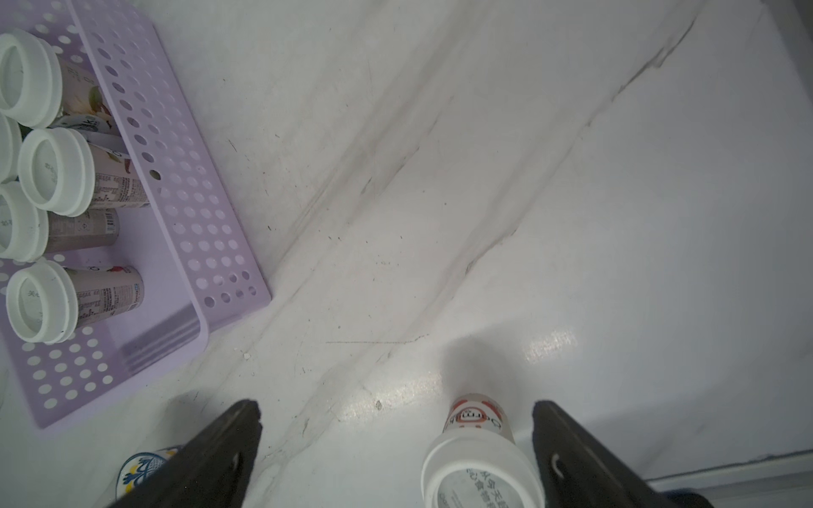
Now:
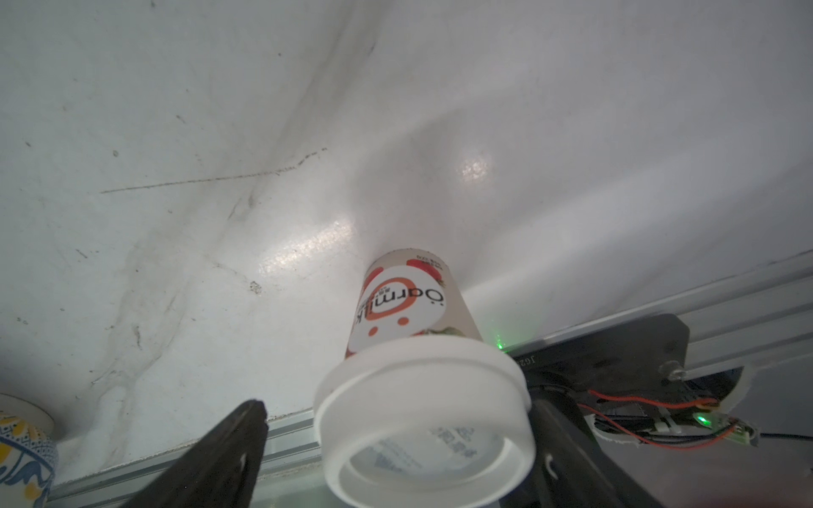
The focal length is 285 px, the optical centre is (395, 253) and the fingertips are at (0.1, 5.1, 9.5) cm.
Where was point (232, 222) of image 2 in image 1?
[377, 364]
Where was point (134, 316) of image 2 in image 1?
[309, 411]
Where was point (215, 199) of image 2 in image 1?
[372, 351]
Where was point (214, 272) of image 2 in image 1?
[360, 391]
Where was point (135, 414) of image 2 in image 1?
[274, 492]
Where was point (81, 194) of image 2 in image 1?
[318, 342]
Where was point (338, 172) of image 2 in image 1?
[434, 347]
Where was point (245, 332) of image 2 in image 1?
[364, 436]
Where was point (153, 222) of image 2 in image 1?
[341, 359]
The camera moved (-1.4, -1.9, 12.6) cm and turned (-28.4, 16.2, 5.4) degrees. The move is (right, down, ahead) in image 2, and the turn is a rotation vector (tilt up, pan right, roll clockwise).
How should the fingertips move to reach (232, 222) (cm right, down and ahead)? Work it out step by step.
Same point in image 1: (377, 364)
Lens distortion: small
Corrected for the turn = (377, 364) rotated by (28.4, -16.2, -5.4) degrees = (299, 224)
Shift in x = 299 − 232 = 67 px
Pixels from centre = 299 − 395 = -96 px
Depth = (focal length × move right − pixels from centre × move ahead) / shift = (285 × (-1.4) − (-96) × 12.6) / 67 = (-399 − (-1209.6)) / 67 = 810.6 / 67 = 12.1 cm
Right of the camera = (x − centre x) × depth / focal length = (232 − 395) × 12.1 / 285 = -6.9 cm
Down from the camera = (y − centre y) × depth / focal length = (222 − 253) × 12.1 / 285 = -1.3 cm
Offset = (right, down, depth) − fingertips = (-6.9, -1.3, 12.1) − (0.1, 5.1, 9.5) = (-7.0, -6.4, 2.6) cm
Between the fingers? no
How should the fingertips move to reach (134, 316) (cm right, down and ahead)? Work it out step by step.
Same point in image 1: (309, 411)
Lens distortion: small
Corrected for the turn = (309, 411) rotated by (28.4, -16.2, -5.4) degrees = (239, 274)
Shift in x = 239 − 134 = 105 px
Pixels from centre = 239 − 395 = -156 px
Depth = (focal length × move right − pixels from centre × move ahead) / shift = (285 × (-1.4) − (-156) × 12.6) / 105 = (-399 − (-1965.6)) / 105 = 1566.6 / 105 = 14.9 cm
Right of the camera ≈ -13.7 cm
Down from the camera ≈ 3.1 cm
Offset = (right, down, depth) − fingertips = (-13.7, 3.1, 14.9) − (0.1, 5.1, 9.5) = (-13.8, -2.0, 5.4) cm
Between the fingers? no
